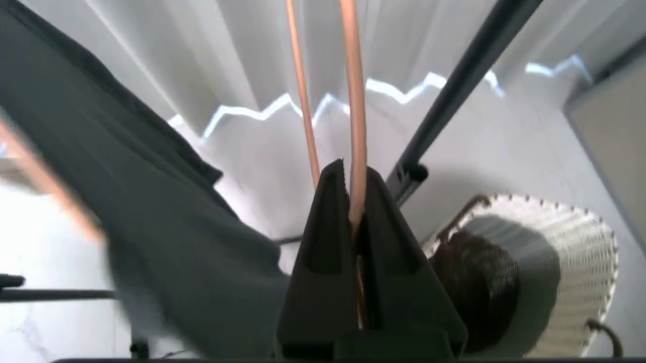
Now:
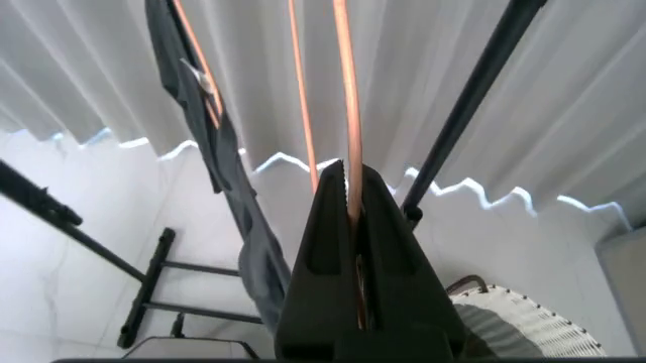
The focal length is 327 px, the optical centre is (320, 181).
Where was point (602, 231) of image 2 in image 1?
[567, 91]
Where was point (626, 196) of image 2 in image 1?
[586, 48]
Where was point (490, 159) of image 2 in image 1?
[451, 50]
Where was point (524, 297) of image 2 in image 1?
[527, 198]
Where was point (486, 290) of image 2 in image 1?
[489, 203]
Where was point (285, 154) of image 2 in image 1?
[228, 107]
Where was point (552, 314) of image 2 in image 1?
[555, 205]
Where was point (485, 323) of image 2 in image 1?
[486, 226]
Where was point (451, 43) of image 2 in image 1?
out of view
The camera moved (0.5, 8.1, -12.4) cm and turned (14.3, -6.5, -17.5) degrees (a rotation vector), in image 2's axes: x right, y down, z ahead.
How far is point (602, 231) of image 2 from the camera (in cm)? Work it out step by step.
Match in image 1: (567, 91)
Lens distortion: small
Corrected for the turn = (567, 91) rotated by (-14.3, 6.5, 17.5) degrees = (633, 260)
Parallax in x = 633 - 602 = 31 px
Pixels from centre = 633 - 320 = 313 px
Depth = (focal length · move right - pixels from centre · move ahead) / parallax = (327 · 0.5 - 313 · (-12.4)) / 31 = (163.5 - (-3881.2)) / 31 = 4044.7 / 31 = 130.5 cm
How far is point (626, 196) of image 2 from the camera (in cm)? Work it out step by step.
Match in image 1: (586, 48)
Lens distortion: small
Corrected for the turn = (586, 48) rotated by (-14.3, 6.5, 17.5) degrees = (659, 221)
Parallax in x = 659 - 626 = 33 px
Pixels from centre = 659 - 320 = 339 px
Depth = (focal length · move right - pixels from centre · move ahead) / parallax = (327 · 0.5 - 339 · (-12.4)) / 33 = (163.5 - (-4203.6)) / 33 = 4367.1 / 33 = 132.3 cm
